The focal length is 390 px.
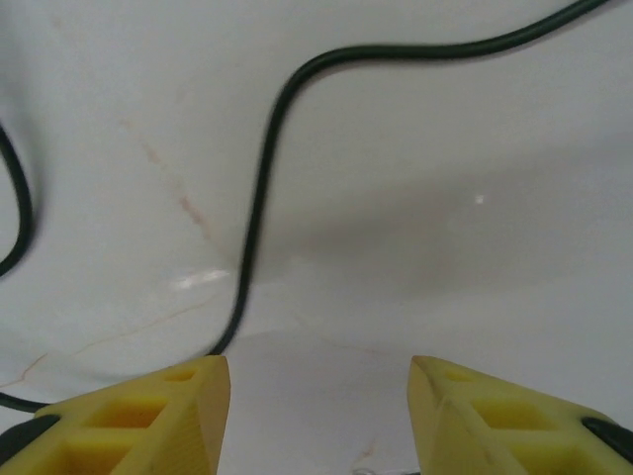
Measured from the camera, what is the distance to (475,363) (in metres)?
0.12

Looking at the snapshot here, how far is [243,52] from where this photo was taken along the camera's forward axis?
87 millimetres

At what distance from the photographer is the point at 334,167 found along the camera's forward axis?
97 millimetres

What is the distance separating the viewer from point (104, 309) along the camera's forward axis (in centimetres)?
11.9

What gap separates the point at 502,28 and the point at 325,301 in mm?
80

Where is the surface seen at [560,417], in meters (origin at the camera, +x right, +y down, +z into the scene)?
(0.041, 0.030, 0.064)

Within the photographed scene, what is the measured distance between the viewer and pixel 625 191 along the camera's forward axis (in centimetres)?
9.7

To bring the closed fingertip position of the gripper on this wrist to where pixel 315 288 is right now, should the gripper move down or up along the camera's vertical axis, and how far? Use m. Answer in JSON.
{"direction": "up", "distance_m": 0.019}

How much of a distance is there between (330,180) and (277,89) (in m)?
0.03

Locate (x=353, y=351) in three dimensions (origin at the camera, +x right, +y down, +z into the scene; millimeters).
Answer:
(12, 36, 122)

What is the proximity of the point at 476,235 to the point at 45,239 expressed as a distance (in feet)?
0.39

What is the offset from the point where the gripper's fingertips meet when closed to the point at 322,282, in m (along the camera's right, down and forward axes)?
(0.001, -0.021, 0.018)

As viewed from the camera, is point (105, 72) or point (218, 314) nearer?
point (105, 72)

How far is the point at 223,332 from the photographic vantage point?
0.12m

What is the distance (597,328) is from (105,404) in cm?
13.0

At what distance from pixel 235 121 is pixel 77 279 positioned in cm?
6.9

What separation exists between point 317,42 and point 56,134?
0.07 metres

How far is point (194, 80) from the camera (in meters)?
0.09

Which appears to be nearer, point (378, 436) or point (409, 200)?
point (409, 200)

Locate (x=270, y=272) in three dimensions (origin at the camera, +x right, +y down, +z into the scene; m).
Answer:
(-0.013, 0.010, 0.111)

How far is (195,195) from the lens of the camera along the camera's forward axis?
10.2 centimetres

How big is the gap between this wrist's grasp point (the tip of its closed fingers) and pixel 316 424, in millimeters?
53

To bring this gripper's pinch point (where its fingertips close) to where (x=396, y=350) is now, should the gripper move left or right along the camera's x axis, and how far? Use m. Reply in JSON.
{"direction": "right", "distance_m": 0.024}

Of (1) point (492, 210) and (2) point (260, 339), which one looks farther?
(2) point (260, 339)

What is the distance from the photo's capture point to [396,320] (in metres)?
0.12
